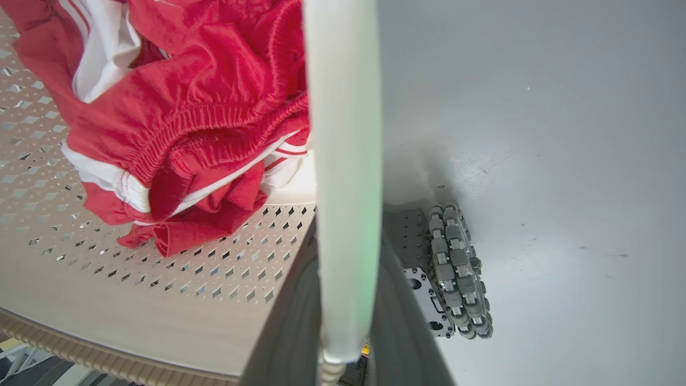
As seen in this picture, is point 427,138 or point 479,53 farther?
point 427,138

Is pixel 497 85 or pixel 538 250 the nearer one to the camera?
pixel 497 85

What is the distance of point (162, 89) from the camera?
154 mm

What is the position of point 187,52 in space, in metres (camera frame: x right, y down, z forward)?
(-0.093, -0.083, 0.160)

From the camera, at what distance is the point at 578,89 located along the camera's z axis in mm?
337

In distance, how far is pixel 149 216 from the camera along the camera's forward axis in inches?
6.45

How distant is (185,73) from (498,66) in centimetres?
36.9

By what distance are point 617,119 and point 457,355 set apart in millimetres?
631

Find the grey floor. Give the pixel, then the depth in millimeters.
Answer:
(535, 134), 378 millimeters

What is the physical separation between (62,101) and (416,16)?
0.374 meters

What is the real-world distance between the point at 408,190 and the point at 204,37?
15.25 inches

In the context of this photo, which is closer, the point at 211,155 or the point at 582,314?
the point at 211,155

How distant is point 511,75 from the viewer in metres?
0.350

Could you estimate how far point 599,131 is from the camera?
354 millimetres

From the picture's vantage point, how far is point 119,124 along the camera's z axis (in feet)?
0.495

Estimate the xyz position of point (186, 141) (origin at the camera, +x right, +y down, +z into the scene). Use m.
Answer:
(-0.090, -0.027, 0.154)

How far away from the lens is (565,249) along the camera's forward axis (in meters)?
0.455

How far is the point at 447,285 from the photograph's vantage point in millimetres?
315
